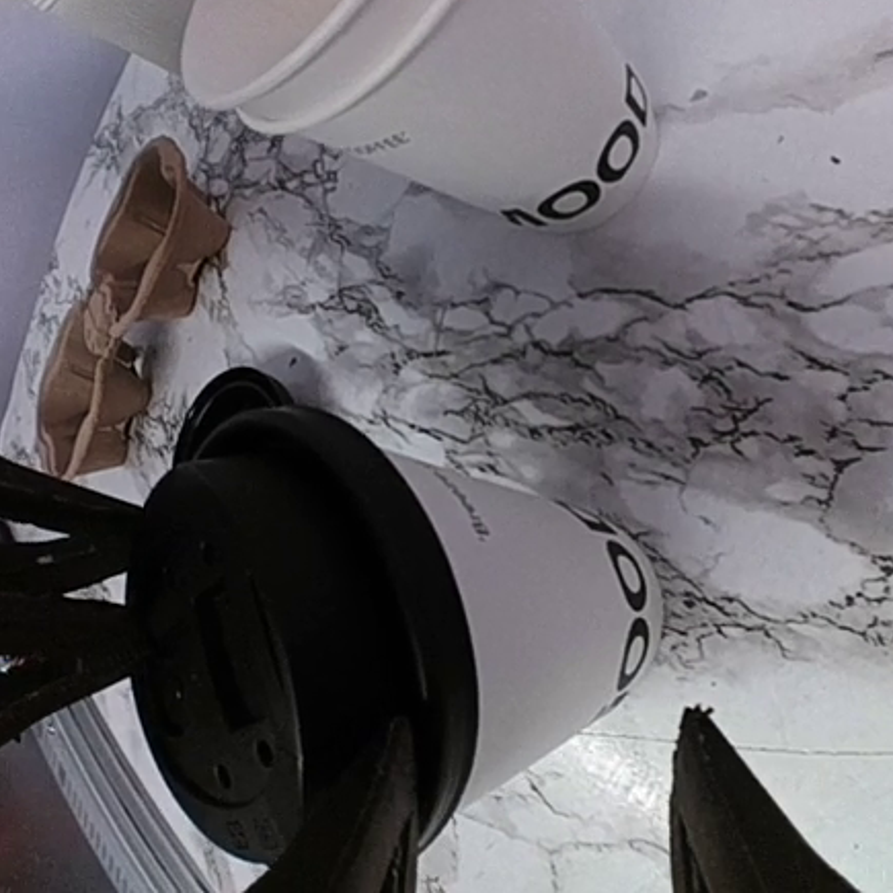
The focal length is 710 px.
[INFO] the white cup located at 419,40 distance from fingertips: 0.13 m
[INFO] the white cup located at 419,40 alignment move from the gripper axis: 0.02 m to the left / 0.09 m up
